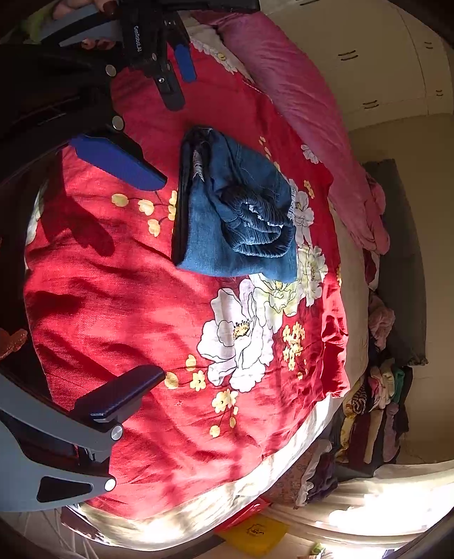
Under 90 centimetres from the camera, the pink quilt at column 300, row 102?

Yep

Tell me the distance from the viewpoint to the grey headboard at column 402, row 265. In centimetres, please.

150 centimetres

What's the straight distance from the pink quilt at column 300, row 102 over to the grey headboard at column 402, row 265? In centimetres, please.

176 centimetres

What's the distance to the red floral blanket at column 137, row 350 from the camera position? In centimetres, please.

17 centimetres

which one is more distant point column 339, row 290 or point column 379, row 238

Point column 379, row 238

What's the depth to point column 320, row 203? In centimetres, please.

59 centimetres

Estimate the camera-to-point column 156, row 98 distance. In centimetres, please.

21 centimetres

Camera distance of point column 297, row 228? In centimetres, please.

43 centimetres

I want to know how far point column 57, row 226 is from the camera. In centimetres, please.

15 centimetres

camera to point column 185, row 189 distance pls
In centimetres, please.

22 centimetres

